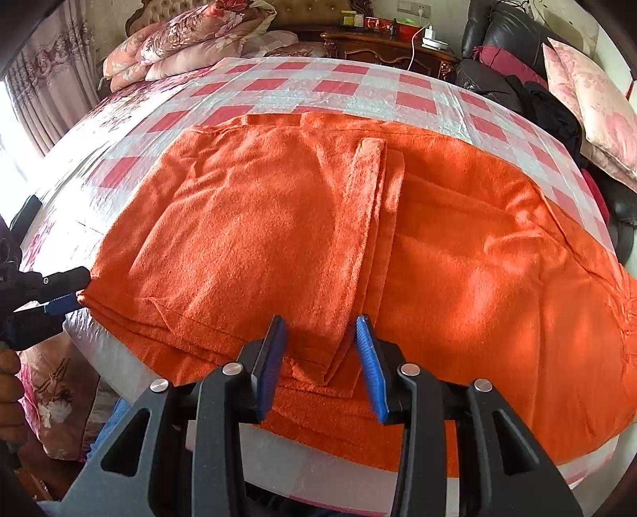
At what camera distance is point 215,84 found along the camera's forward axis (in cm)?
32.7

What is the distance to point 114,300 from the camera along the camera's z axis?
0.127 meters

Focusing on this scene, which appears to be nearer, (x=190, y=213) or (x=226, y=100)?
(x=190, y=213)

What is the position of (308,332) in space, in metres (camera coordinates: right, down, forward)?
(-0.007, 0.034, 0.121)

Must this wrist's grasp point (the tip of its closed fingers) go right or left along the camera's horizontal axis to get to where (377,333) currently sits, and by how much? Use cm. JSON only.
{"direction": "right", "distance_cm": 2.8}

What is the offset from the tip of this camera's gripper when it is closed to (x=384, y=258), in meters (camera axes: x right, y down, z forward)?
(0.036, -0.040, 0.011)

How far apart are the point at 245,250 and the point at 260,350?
0.072 metres

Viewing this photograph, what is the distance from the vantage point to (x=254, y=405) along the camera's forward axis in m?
0.065

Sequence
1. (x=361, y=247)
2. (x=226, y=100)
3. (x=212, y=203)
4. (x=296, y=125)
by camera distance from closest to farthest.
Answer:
(x=361, y=247) → (x=212, y=203) → (x=296, y=125) → (x=226, y=100)

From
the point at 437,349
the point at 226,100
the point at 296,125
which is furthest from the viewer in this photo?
the point at 226,100

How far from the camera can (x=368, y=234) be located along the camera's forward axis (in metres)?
0.145

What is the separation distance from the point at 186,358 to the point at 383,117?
29.2 centimetres

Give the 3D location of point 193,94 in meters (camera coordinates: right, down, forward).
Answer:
(-0.224, -0.297, 0.312)

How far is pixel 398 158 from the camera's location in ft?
0.558

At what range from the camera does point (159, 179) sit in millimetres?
177

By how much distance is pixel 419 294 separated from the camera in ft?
0.435

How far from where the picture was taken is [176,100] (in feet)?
1.022

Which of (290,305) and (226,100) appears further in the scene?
(226,100)

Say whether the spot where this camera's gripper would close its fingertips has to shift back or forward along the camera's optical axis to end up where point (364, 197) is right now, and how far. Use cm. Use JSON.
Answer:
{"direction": "forward", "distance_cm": 2.6}

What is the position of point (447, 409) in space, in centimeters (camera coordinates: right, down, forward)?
(4.2, 4.8, 6.3)

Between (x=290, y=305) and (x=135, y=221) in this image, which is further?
(x=135, y=221)

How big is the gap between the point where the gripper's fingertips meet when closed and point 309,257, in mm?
43

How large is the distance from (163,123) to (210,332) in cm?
33.5

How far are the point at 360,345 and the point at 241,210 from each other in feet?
0.373

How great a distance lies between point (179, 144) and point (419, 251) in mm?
237

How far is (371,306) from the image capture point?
0.423 ft

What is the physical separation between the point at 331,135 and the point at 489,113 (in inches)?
12.80
